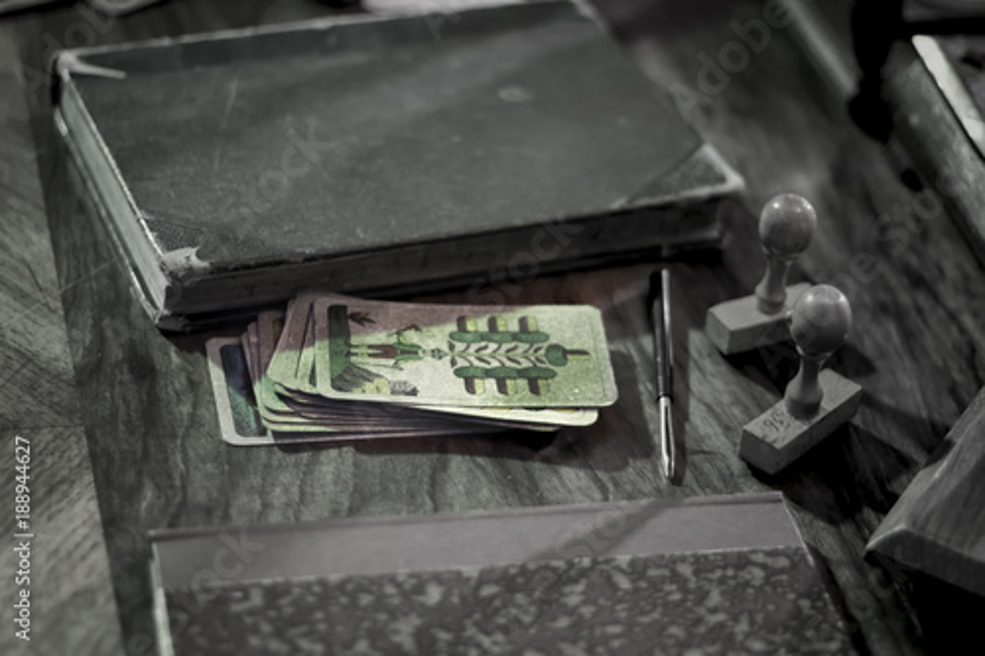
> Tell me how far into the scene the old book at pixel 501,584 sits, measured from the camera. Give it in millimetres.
Around 660 millimetres
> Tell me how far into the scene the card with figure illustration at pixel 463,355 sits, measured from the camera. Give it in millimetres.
Around 736 millimetres
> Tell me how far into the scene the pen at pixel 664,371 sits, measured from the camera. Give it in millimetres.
Around 743 millimetres
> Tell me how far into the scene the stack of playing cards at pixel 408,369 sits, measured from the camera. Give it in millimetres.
Around 726 millimetres
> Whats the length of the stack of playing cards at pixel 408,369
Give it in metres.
Around 0.138 metres
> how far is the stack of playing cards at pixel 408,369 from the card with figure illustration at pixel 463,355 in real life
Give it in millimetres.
Around 22 millimetres
